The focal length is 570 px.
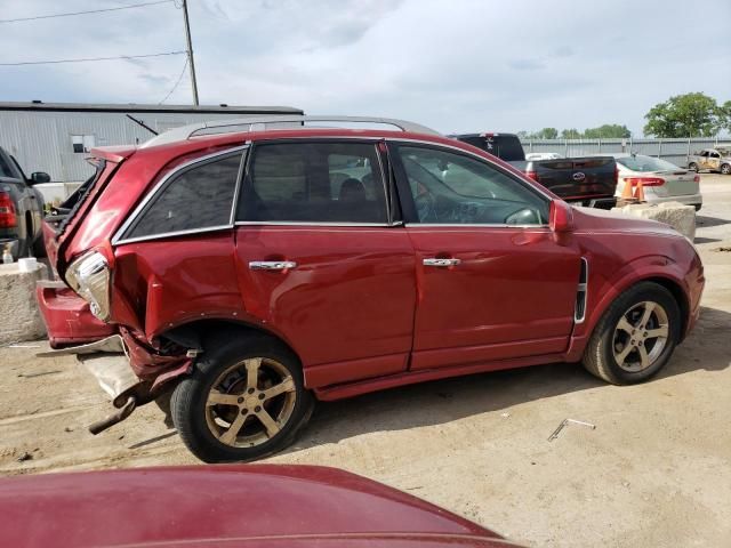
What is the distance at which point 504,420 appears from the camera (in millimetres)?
3676

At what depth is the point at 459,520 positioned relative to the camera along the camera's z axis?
5.34 feet

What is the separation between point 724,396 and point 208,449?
3464 mm

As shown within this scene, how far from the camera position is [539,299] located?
3727 mm

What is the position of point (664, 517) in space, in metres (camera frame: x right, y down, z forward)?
(1.43, 1.17, 2.71)

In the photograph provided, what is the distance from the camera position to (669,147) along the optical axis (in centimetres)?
3778

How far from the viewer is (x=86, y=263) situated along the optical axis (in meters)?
2.88

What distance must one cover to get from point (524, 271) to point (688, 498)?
151 centimetres

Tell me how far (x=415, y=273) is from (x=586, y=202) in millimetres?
8020

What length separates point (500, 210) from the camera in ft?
12.4

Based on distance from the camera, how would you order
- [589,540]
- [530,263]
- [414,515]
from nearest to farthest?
[414,515], [589,540], [530,263]

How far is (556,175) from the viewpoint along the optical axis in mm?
10031

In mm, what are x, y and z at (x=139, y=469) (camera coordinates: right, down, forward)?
(-676, 587, 1694)

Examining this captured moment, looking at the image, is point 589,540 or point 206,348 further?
point 206,348

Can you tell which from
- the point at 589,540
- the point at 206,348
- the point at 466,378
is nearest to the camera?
the point at 589,540

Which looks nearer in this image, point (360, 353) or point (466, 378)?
point (360, 353)

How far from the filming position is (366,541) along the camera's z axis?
1.36 metres

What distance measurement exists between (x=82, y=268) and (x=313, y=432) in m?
1.67

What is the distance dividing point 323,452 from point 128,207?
1.75 meters

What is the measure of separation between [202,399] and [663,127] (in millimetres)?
62310

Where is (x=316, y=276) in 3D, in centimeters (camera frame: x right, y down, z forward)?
(-27, 2, 314)

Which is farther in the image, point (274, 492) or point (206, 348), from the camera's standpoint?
point (206, 348)

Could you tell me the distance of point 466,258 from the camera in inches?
136
